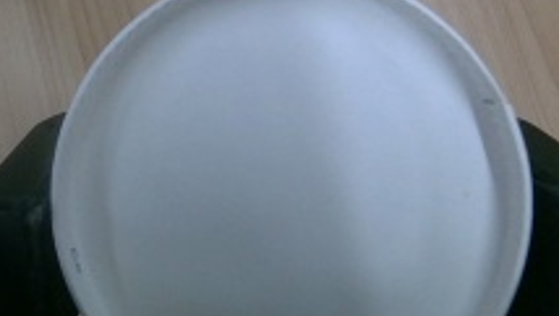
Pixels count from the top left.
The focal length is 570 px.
### How far is the top cup at (x=293, y=194) away from point (x=333, y=199)? No need to be exact. Tell me briefly.
About 5 millimeters apart.

### What's the range from the camera to the top cup at (x=293, y=194)? No need to be exact. Tell me briefly.
Estimated at 74 millimeters.

### How much farther from the camera is point (x=37, y=100) than point (x=333, y=199)? No need to be exact. Tell me briefly.
The gap is 177 millimeters.

